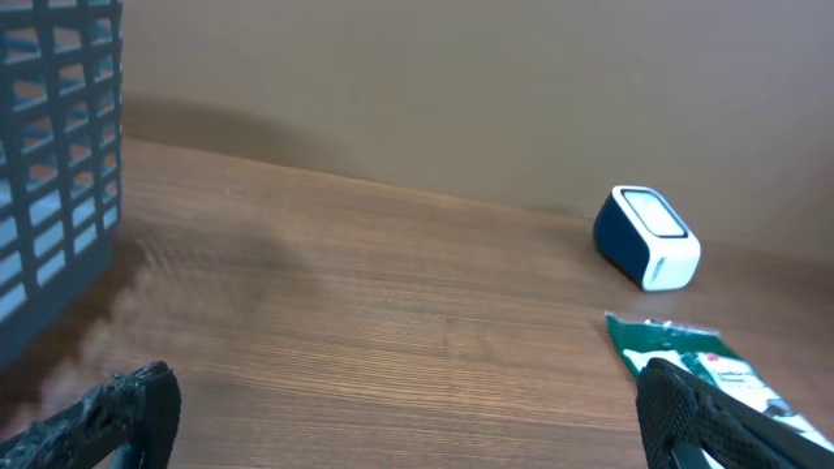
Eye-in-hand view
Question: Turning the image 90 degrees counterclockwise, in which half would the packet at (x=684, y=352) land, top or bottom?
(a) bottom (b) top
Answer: b

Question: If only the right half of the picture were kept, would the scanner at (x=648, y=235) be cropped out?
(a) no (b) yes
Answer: a

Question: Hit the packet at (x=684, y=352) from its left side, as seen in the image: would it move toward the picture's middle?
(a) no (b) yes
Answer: a

